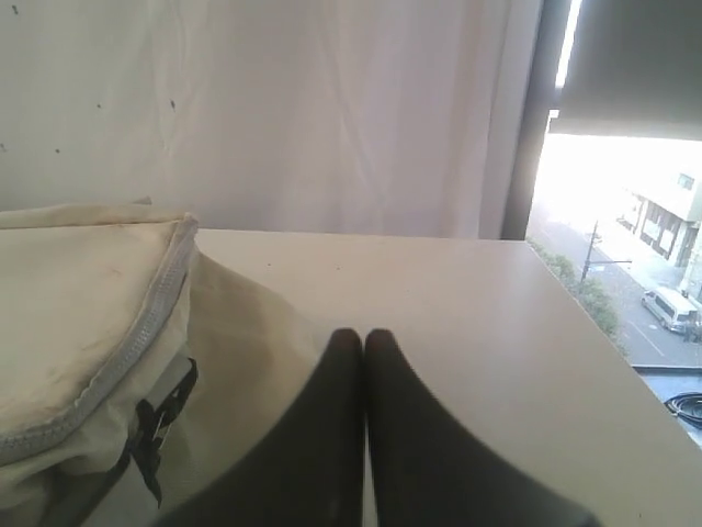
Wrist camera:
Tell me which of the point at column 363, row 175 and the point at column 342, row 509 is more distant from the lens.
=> The point at column 363, row 175.
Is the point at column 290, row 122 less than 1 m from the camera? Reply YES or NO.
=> YES.
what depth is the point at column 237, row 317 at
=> About 0.457 m.
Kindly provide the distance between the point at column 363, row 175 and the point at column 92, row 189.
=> About 0.374 m.
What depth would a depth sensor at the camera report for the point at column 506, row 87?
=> About 0.736 m.
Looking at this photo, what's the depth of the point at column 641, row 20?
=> About 0.765 m.
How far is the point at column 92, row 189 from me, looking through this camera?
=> About 0.750 m.
